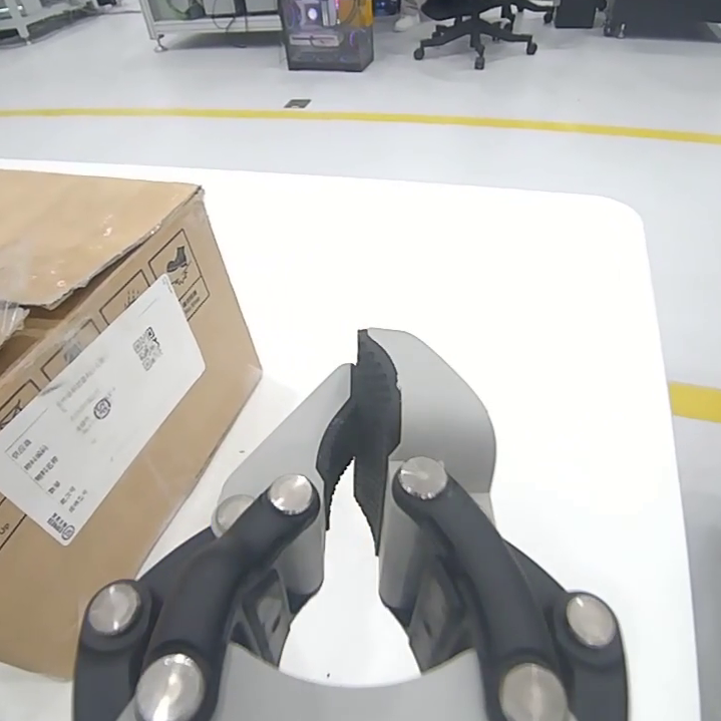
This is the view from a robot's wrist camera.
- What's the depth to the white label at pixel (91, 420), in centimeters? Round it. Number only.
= 23
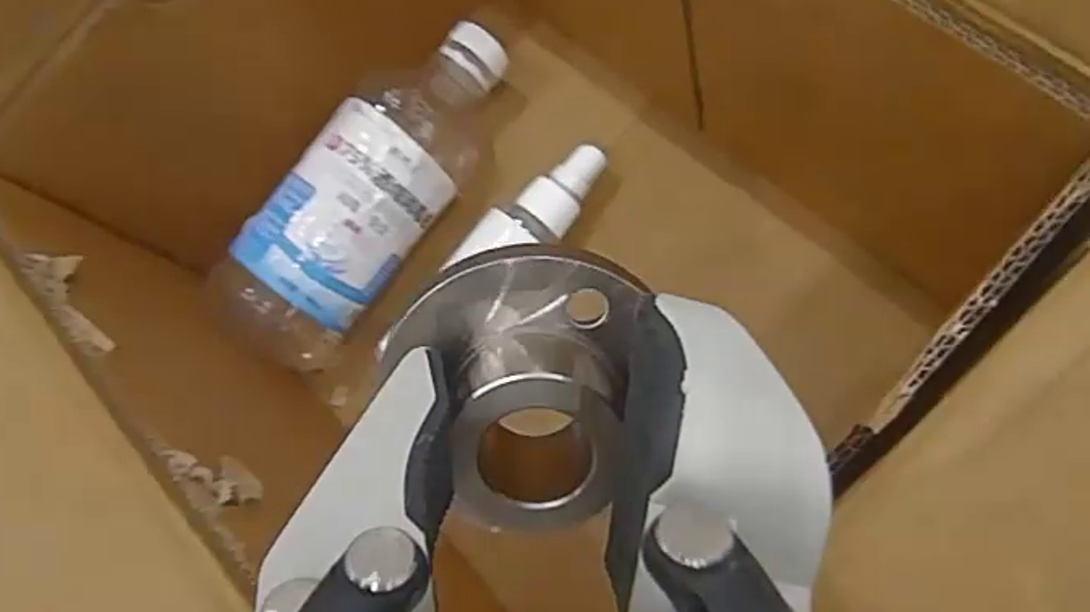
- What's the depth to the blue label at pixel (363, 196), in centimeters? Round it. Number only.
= 34
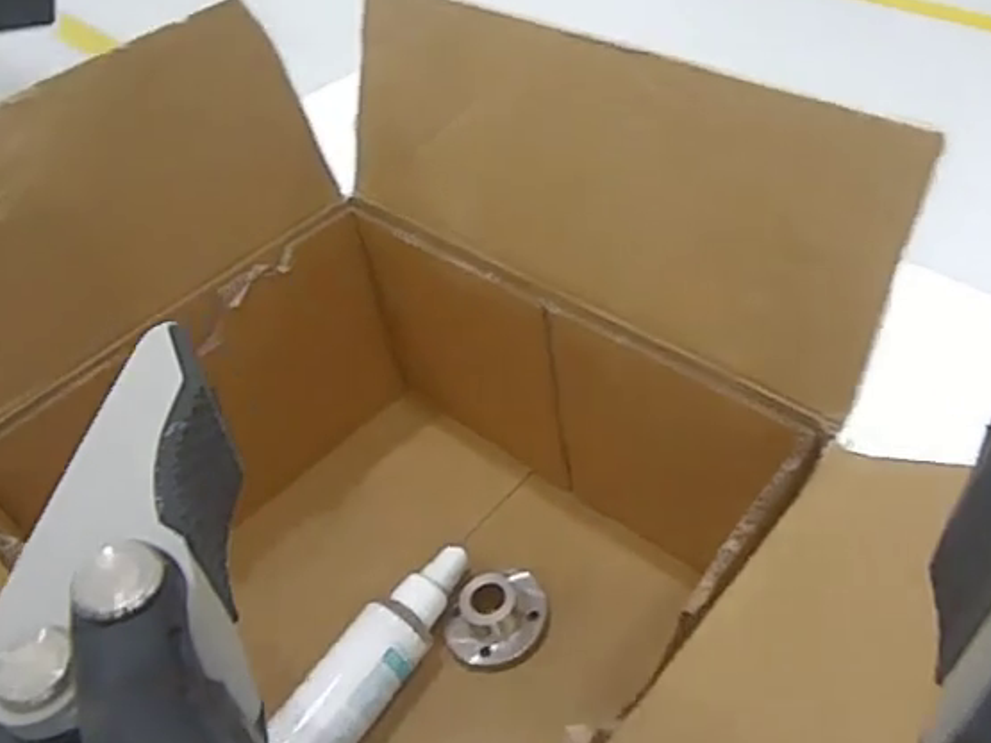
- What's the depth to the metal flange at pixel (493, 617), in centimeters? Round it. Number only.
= 43
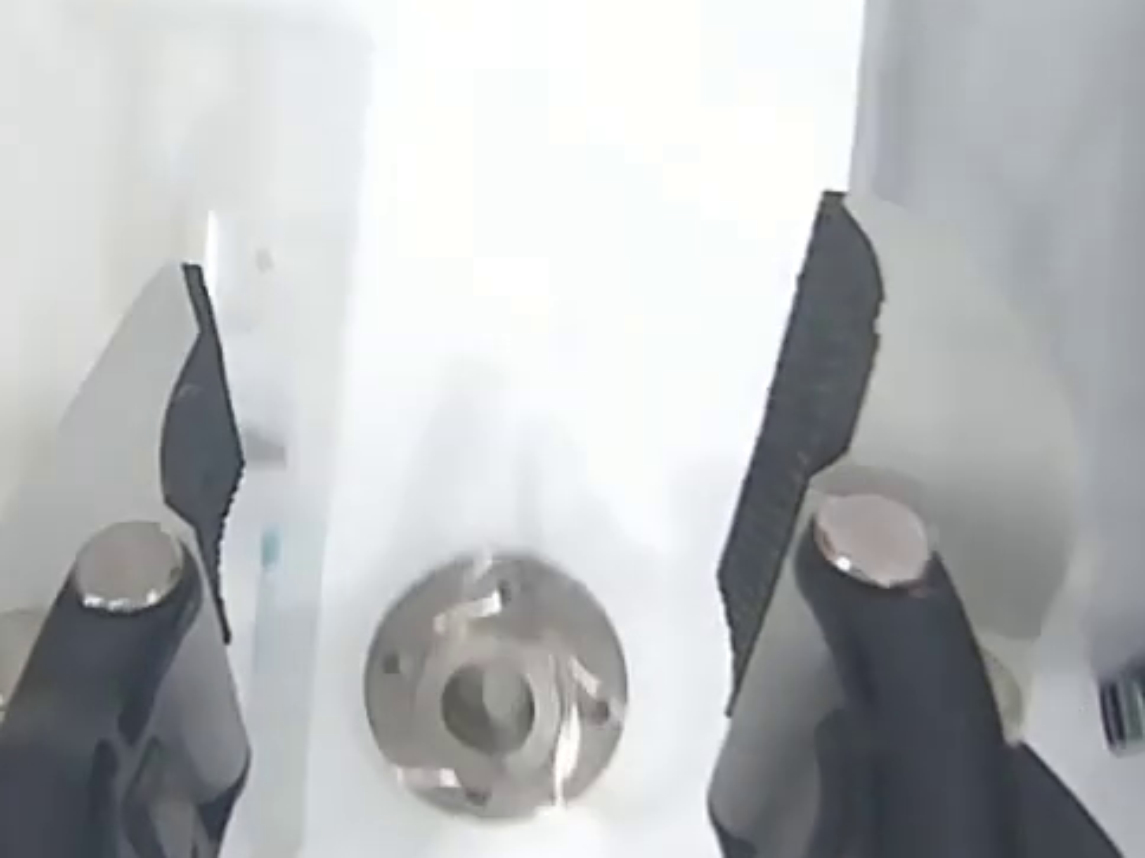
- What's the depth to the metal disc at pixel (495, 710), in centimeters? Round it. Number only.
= 24
